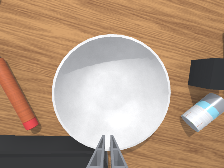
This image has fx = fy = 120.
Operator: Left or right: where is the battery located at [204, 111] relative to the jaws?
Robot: Right.
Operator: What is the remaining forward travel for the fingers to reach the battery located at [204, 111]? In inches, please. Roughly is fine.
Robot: ~3 inches.
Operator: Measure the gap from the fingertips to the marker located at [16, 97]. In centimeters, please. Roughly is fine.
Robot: ~15 centimeters.
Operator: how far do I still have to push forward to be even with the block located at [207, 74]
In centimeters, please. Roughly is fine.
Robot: ~6 centimeters.
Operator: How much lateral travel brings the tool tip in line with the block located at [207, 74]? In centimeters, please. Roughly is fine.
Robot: 14 centimeters right.
